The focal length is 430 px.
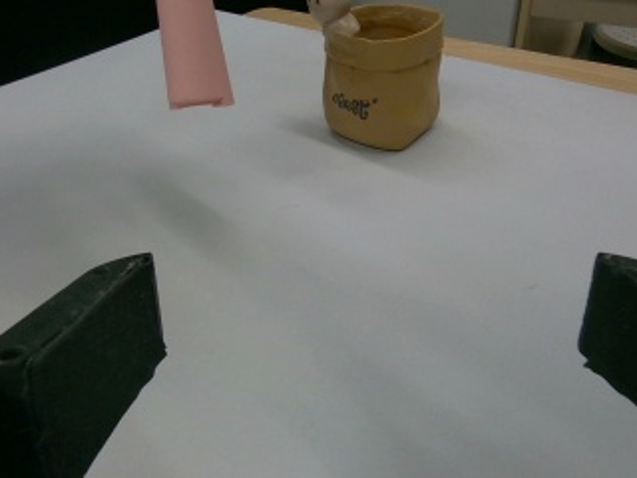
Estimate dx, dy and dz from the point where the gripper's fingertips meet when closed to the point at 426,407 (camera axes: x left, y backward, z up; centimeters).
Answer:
(-3.0, -5.5, -5.9)

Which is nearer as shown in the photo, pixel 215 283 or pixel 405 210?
pixel 215 283

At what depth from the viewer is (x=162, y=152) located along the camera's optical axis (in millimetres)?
345

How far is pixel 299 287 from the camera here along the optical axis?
221mm

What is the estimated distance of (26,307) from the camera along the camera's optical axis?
237 millimetres

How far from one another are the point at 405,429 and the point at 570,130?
9.55 inches

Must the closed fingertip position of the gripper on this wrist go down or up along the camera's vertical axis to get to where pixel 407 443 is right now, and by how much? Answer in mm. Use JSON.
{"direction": "down", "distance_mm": 69}

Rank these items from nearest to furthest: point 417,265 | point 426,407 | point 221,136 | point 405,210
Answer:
point 426,407 < point 417,265 < point 405,210 < point 221,136

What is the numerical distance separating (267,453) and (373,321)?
72 mm

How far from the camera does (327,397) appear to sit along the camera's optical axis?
0.176 metres

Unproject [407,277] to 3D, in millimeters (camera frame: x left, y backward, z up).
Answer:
(-45, -217, -19)

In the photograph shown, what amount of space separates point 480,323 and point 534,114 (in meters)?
0.201

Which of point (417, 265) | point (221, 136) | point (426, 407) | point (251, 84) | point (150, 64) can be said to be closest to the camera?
point (426, 407)

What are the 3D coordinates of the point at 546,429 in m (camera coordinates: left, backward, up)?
(-0.083, -0.154, -0.069)

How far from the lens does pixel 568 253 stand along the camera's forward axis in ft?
0.697

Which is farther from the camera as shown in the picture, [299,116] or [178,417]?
[299,116]

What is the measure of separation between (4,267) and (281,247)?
0.171 m

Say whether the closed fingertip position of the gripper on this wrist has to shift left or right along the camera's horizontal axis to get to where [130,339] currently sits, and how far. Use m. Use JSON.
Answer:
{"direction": "left", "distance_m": 0.045}

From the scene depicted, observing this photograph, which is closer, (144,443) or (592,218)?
(144,443)

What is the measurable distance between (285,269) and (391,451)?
10.6 centimetres

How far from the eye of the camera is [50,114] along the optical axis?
43.1cm

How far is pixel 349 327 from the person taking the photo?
19.9 centimetres

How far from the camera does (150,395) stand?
0.187m

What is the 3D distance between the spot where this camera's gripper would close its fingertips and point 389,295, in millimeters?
102

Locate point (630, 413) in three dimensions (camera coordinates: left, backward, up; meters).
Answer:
(-0.114, -0.154, -0.064)

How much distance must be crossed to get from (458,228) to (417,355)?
0.085 metres

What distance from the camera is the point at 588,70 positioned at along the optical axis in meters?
0.395
